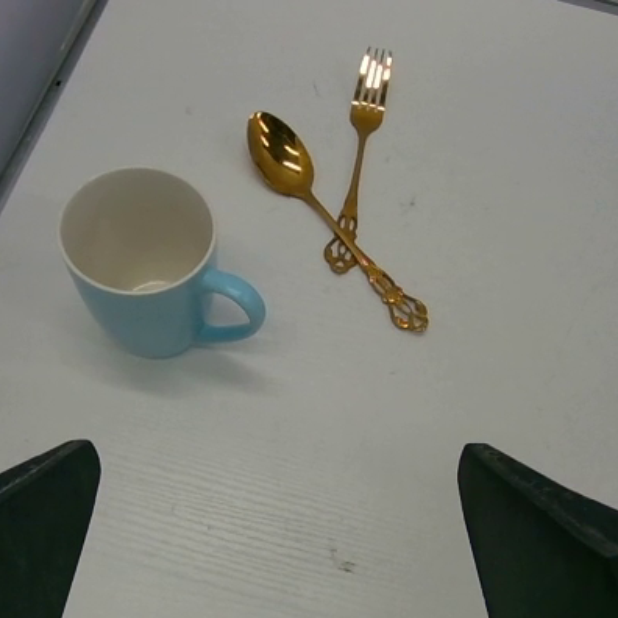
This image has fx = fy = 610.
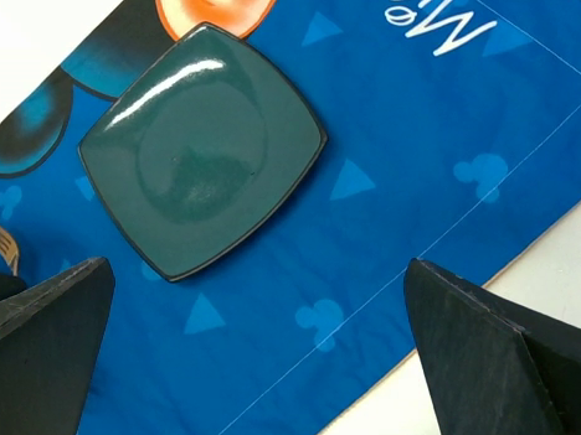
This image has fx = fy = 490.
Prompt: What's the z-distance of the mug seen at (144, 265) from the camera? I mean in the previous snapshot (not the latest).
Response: Approx. 39.3 cm.

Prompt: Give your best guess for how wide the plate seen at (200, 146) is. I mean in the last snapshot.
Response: Approx. 18.6 cm.

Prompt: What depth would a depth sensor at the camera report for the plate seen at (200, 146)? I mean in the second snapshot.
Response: Approx. 40.9 cm.

